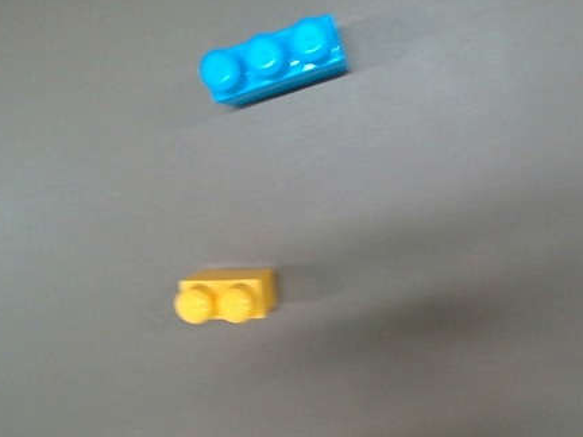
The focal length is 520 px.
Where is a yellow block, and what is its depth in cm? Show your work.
Location: (226, 298)
Endpoints: (175, 297), (278, 294)
Size in the image = √((278 - 175)² + (297 - 294)²) = 103 px
True size ≈ 8.0 cm
Distance from the camera = focal length × true size / size in the image = 520 × 8.0 / 103 = 40.4 cm
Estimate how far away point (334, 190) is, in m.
0.407
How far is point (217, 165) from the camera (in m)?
0.409
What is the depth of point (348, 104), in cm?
39.2
